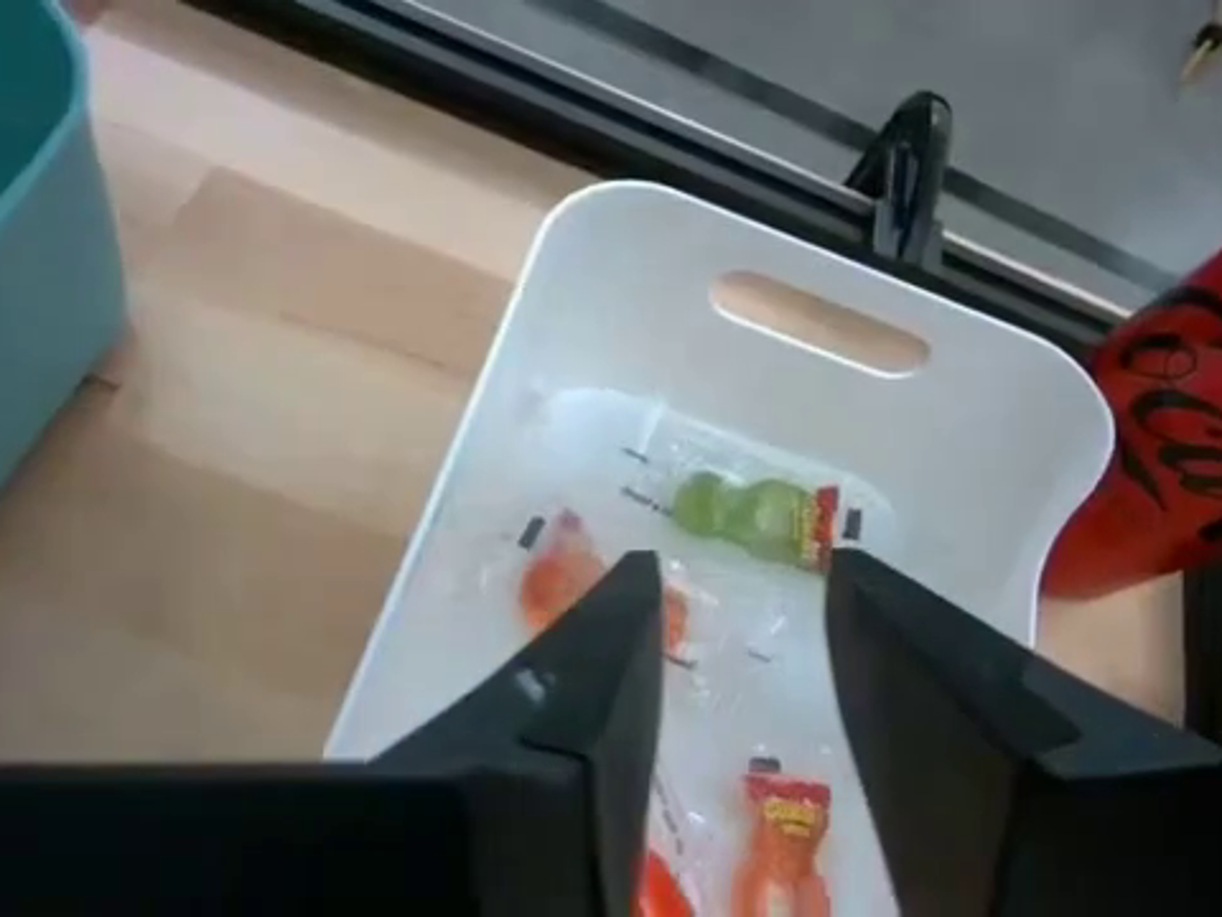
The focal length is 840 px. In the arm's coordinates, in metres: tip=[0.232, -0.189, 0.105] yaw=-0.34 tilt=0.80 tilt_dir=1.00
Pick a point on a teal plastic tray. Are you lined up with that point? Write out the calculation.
Teal plastic tray: at (3, 332)
Spot straight below the gripper: (626, 701)
Gap right in the picture ≈ -0.130 m
Gap up in the picture ≈ 0.056 m
Picture right, in the arm's axes = (cos(yaw), sin(yaw)) = (cos(-0.34), sin(-0.34)) = (0.943, -0.333)
Picture up, in the arm's axes = (-sin(yaw), cos(yaw)) = (0.333, 0.943)
Move = gap right × picture right + gap up × picture up = -0.130 × (0.943, -0.333) + 0.056 × (0.333, 0.943) = (-0.104, 0.096) m
New position = tip + move = (0.232, -0.189) + (-0.104, 0.096) = (0.128, -0.093) m
Length of the move = √((-0.104)² + 0.096²) = 0.142 m
Lined up (within 0.02 m)? 0.142 ≥ 0.02, so no
